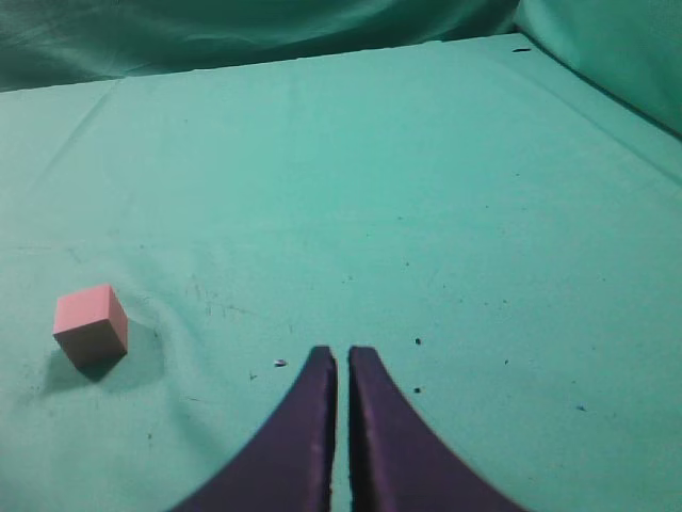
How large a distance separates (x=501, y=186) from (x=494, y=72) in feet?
0.694

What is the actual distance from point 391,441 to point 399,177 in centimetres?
35.0

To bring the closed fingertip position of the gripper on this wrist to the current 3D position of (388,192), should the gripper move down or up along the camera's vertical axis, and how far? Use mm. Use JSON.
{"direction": "up", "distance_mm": 59}

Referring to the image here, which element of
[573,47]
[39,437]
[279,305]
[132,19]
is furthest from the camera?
[132,19]

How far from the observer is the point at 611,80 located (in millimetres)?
477

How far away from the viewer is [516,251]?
33.4 centimetres

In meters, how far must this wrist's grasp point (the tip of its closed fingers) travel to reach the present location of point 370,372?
0.022

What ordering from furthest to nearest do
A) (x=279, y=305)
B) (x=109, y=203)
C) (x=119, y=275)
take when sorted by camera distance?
(x=109, y=203), (x=119, y=275), (x=279, y=305)

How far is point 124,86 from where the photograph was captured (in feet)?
2.143

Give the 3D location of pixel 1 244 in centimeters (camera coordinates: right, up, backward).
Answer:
(-26.6, -0.6, -41.1)

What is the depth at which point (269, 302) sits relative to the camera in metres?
0.324

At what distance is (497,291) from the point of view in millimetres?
308

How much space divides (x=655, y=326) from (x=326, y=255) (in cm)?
19.4

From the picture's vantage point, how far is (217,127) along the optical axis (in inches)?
20.87

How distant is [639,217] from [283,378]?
251mm

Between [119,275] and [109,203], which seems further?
[109,203]

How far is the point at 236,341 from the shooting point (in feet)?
0.993

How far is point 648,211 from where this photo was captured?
348 mm

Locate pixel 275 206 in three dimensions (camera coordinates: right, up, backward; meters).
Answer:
(-0.053, 0.024, -0.407)

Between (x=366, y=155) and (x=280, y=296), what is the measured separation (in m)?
0.174

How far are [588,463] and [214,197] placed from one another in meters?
0.318

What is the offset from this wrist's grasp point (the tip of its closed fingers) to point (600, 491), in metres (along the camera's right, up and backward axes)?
(0.106, -0.079, -0.094)

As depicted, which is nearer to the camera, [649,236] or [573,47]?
[649,236]

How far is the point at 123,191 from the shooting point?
45.2cm

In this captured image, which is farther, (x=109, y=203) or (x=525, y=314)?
(x=109, y=203)

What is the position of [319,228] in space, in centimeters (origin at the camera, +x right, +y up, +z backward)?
(-1.8, 0.6, -37.8)

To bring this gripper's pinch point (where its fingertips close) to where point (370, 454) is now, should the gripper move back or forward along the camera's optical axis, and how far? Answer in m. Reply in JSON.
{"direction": "back", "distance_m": 0.046}
